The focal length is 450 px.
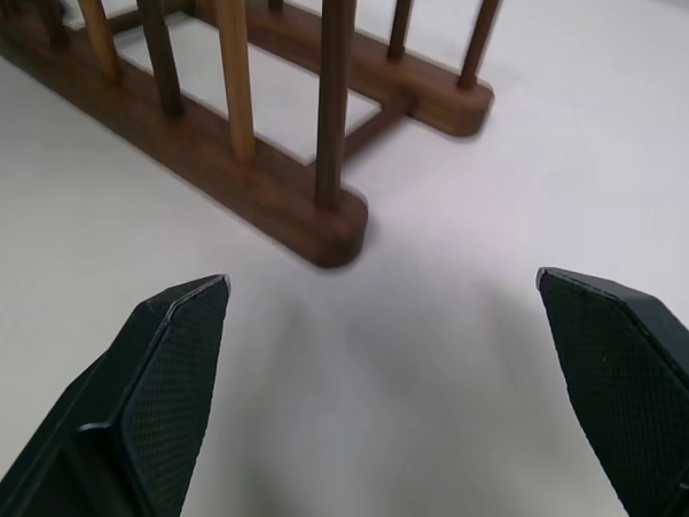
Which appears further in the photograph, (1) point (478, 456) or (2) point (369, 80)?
(2) point (369, 80)

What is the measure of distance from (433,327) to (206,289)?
74 mm

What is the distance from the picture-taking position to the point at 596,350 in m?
0.080

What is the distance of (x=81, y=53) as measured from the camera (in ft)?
0.641

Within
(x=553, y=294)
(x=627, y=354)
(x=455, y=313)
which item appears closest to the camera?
(x=627, y=354)

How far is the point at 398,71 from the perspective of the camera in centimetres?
21.5

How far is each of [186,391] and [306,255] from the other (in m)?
0.082

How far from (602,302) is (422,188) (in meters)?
0.109

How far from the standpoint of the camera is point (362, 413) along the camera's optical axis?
0.119 meters

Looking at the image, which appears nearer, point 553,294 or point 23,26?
point 553,294

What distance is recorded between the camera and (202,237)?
6.17 inches

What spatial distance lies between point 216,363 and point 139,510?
3.2cm

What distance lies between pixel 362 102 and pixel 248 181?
3.82 inches

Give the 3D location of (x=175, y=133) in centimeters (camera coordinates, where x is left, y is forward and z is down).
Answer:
(6.3, 16.8, -4.7)

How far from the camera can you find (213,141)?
167 millimetres

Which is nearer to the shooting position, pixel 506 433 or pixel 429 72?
pixel 506 433

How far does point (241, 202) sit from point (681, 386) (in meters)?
0.134

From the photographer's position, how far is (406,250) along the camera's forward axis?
6.21 inches

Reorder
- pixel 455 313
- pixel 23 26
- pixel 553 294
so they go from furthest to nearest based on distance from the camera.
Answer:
pixel 23 26
pixel 455 313
pixel 553 294

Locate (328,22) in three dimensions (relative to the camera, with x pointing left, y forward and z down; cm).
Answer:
(0.4, 10.9, -5.7)

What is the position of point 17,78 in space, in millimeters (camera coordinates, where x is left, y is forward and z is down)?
(157, 214, -87)

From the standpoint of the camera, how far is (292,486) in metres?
0.105

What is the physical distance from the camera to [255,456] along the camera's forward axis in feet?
0.352
